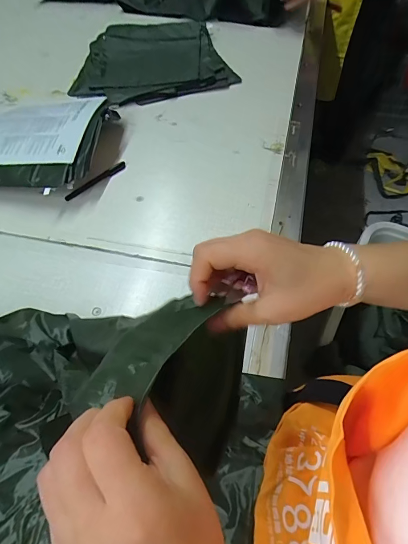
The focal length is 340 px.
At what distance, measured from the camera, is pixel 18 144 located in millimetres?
651

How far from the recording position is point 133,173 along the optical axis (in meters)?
0.669

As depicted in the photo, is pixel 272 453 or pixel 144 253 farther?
pixel 144 253

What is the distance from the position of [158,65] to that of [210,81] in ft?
0.464

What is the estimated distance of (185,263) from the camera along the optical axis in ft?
1.842

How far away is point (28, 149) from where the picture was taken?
2.090ft

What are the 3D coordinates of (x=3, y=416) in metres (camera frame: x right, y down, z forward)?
(-0.246, 0.177, 0.420)

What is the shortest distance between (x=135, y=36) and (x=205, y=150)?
482 millimetres

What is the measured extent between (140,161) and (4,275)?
1.068 ft

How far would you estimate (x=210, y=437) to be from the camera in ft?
0.945

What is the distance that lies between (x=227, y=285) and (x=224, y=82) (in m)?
0.749

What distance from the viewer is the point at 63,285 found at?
54.6 centimetres

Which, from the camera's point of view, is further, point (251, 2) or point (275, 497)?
point (251, 2)

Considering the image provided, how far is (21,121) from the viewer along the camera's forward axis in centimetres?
69.5

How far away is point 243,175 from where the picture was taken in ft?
2.208

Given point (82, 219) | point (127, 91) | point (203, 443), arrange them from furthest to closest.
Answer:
1. point (127, 91)
2. point (82, 219)
3. point (203, 443)

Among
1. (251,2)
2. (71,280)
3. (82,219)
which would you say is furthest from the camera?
(251,2)

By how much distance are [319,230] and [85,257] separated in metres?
1.230

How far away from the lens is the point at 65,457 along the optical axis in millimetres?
156

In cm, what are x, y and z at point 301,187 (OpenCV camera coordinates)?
(18.1, -15.7, 63.7)

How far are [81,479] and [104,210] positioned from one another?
1.749 ft

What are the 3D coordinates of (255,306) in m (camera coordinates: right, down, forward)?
(0.038, 0.025, 0.251)

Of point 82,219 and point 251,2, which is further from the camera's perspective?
point 251,2
